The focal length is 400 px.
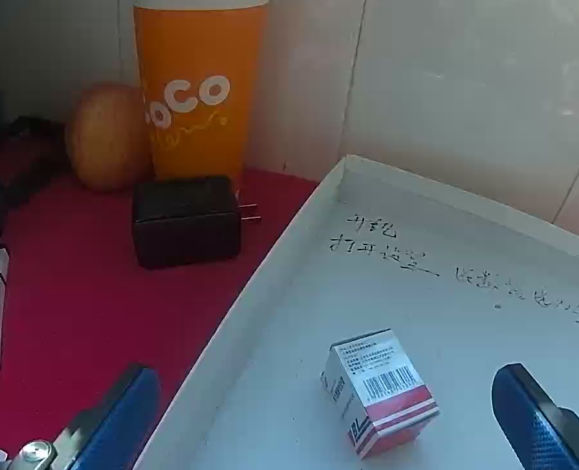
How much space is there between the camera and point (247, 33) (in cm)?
20.2

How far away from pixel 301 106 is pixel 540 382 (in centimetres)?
25.6

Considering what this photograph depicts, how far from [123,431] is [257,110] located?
264mm

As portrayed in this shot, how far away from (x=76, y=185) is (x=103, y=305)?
0.426 ft

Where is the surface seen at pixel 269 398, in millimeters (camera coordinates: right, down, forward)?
(-11, 81, 187)

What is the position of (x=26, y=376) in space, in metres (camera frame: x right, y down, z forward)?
(-0.150, 0.077, 0.178)

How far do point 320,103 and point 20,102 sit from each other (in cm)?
31.2

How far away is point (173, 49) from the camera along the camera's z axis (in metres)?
0.192

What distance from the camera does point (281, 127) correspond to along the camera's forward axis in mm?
308

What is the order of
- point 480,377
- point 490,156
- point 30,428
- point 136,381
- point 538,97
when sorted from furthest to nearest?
point 490,156 > point 538,97 > point 480,377 > point 30,428 > point 136,381

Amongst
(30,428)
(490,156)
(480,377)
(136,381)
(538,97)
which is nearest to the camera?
(136,381)

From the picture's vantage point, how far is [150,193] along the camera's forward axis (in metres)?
0.238

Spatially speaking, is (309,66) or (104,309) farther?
(309,66)

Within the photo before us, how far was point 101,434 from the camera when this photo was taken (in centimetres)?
7.4

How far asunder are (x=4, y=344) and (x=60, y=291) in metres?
0.052

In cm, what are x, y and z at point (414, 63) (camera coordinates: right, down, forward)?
(8.5, -12.1, 25.1)

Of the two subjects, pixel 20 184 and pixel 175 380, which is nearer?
pixel 175 380

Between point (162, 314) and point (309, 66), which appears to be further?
point (309, 66)

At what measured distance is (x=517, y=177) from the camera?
0.280 metres

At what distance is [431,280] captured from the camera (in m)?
0.256

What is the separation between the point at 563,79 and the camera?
221 millimetres

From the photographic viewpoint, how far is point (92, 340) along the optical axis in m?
0.202

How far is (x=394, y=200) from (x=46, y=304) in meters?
0.258
